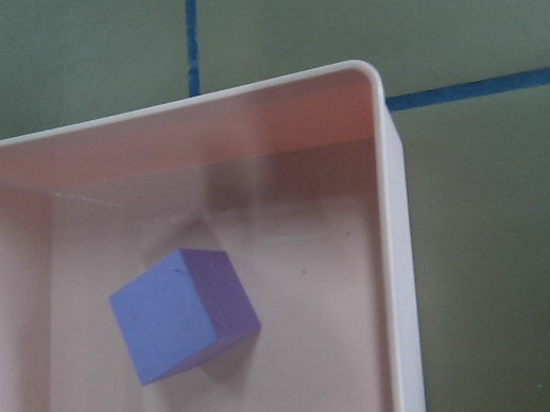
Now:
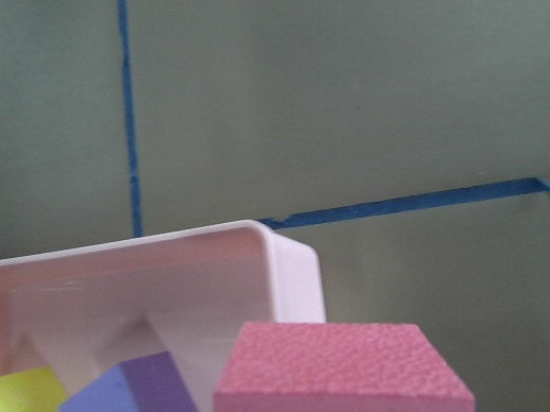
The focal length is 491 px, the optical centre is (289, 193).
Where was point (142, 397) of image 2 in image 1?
[202, 286]
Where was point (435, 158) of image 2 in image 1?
[549, 31]
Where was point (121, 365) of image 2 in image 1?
[181, 251]
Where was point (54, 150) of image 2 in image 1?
[105, 44]
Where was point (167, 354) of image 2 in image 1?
[224, 254]
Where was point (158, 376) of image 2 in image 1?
[217, 271]
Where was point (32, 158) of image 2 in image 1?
[80, 54]
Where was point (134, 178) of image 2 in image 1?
[193, 69]
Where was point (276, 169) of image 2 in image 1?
[355, 52]
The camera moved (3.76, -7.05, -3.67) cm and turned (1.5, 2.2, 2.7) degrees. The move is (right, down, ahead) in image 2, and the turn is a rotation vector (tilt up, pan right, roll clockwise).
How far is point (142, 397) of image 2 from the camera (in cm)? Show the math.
In image 1: (202, 286)
Lens distortion: small
Corrected for the turn = (202, 286) rotated by (-1.5, -2.2, -2.7) degrees = (187, 305)
Disparity in y = 305 − 397 = -92 px
Pixels from centre = 305 − 193 = 112 px
Depth = (focal length × move down − pixels from centre × move ahead) / disparity = (491 × (-7.05) − 112 × (-3.67)) / (-92) = (-3461.55 − (-411.04)) / (-92) = -3050.51 / (-92) = 33.2 cm
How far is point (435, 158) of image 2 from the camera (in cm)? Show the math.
In image 1: (549, 31)
Lens distortion: small
Corrected for the turn = (549, 31) rotated by (-1.5, -2.2, -2.7) degrees = (516, 37)
Disparity in y = 37 − 158 = -121 px
Pixels from centre = 37 − 193 = -156 px
Depth = (focal length × move down − pixels from centre × move ahead) / disparity = (491 × (-7.05) − (-156) × (-3.67)) / (-121) = (-3461.55 − 572.52) / (-121) = -4034.07 / (-121) = 33.3 cm
